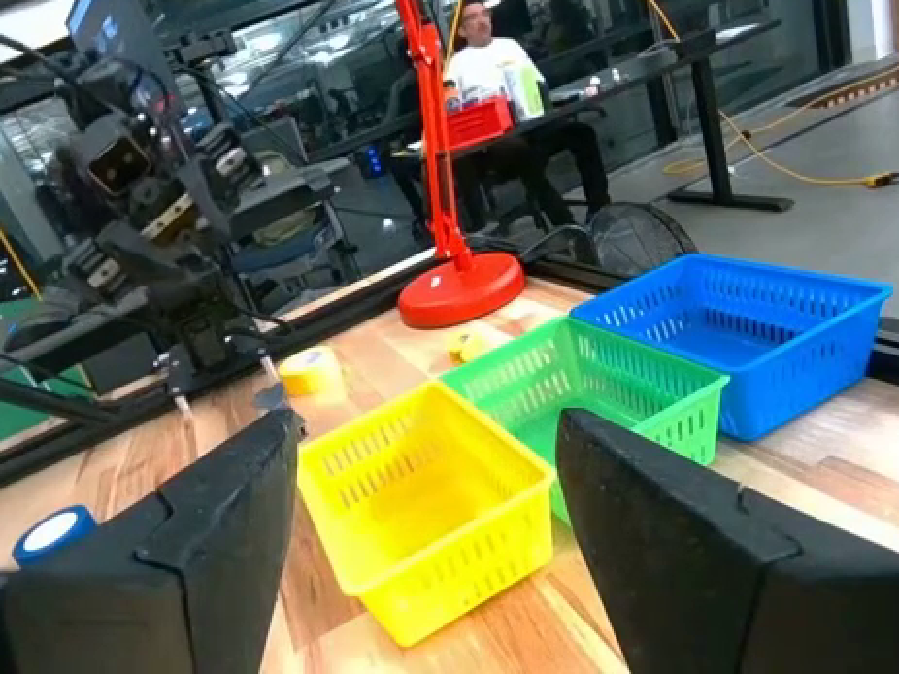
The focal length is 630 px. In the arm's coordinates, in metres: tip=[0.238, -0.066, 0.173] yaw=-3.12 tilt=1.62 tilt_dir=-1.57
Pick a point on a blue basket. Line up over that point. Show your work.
Blue basket: at (773, 323)
Where the gripper would land: below the picture
Gap right in the picture ≈ 0.210 m
Gap up in the picture ≈ 0.295 m
Picture right, in the arm's axes = (cos(yaw), sin(yaw)) = (cos(-3.12), sin(-3.12)) = (-1.000, -0.022)
Picture up, in the arm's axes = (-sin(yaw), cos(yaw)) = (0.022, -1.000)
Move = gap right · picture right + gap up · picture up = 0.210 · (-1.000, -0.022) + 0.295 · (0.022, -1.000) = (-0.204, -0.300) m
New position = tip + move = (0.238, -0.066) + (-0.204, -0.300) = (0.034, -0.366) m
Distance to move = √((-0.204)² + (-0.300)²) = 0.363 m
Already lined up (within 0.02 m)? 0.363 ≥ 0.02, so no
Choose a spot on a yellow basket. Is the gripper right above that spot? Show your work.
Yellow basket: at (424, 486)
Where the gripper would land: below the picture
Gap right in the picture ≈ -0.042 m
Gap up in the picture ≈ 0.272 m
Picture right, in the arm's axes = (cos(yaw), sin(yaw)) = (cos(-3.12), sin(-3.12)) = (-1.000, -0.022)
Picture up, in the arm's axes = (-sin(yaw), cos(yaw)) = (0.022, -1.000)
Move = gap right · picture right + gap up · picture up = -0.042 · (-1.000, -0.022) + 0.272 · (0.022, -1.000) = (0.048, -0.271) m
New position = tip + move = (0.238, -0.066) + (0.048, -0.271) = (0.286, -0.337) m
Distance to move = √(0.048² + (-0.271)²) = 0.275 m
Lined up (within 0.02 m)? 0.275 ≥ 0.02, so no
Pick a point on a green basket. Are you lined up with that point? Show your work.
Green basket: at (566, 366)
Where the gripper would land: below the picture
Gap right in the picture ≈ 0.080 m
Gap up in the picture ≈ 0.330 m
Picture right, in the arm's axes = (cos(yaw), sin(yaw)) = (cos(-3.12), sin(-3.12)) = (-1.000, -0.022)
Picture up, in the arm's axes = (-sin(yaw), cos(yaw)) = (0.022, -1.000)
Move = gap right · picture right + gap up · picture up = 0.080 · (-1.000, -0.022) + 0.330 · (0.022, -1.000) = (-0.073, -0.332) m
New position = tip + move = (0.238, -0.066) + (-0.073, -0.332) = (0.165, -0.398) m
Distance to move = √((-0.073)² + (-0.332)²) = 0.340 m
Lined up (within 0.02 m)? 0.340 ≥ 0.02, so no
